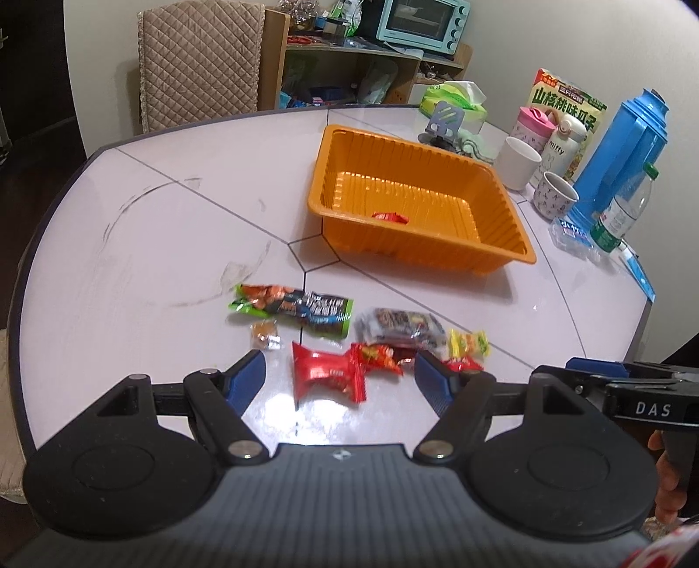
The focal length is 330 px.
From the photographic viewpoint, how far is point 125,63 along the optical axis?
850mm

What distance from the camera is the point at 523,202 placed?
562mm

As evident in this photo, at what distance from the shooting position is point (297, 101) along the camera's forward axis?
1110mm

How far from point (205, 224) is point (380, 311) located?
23.2 cm

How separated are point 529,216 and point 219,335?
553 millimetres

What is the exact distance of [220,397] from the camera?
0.081 metres

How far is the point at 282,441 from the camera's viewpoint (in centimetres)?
24.0

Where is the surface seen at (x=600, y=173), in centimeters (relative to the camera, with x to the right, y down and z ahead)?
(52.4, -20.9, 48.2)

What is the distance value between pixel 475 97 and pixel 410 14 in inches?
30.09

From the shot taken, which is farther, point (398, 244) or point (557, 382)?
point (398, 244)

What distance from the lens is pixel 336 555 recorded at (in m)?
0.035

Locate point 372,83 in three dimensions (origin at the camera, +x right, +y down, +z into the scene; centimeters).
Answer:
(13.8, -87.0, 128.1)

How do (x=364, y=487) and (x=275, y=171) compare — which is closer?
(x=364, y=487)

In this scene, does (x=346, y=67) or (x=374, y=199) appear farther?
(x=346, y=67)

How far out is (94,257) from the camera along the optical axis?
1.000 feet

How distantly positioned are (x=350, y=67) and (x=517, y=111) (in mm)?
812

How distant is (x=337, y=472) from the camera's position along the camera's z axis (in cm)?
5.4

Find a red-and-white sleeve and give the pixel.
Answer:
(675,546)
